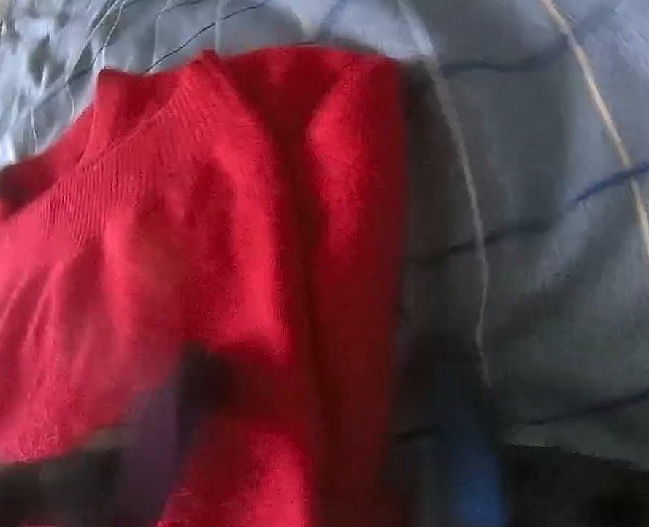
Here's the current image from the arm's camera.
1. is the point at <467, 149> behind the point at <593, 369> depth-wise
yes
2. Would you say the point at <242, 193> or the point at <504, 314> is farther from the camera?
the point at <242, 193>
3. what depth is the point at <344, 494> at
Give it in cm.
~8.7cm
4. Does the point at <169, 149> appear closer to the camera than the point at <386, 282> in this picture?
no
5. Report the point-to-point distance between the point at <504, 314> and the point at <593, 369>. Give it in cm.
~2.5cm
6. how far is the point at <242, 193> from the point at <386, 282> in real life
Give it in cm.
~5.0cm
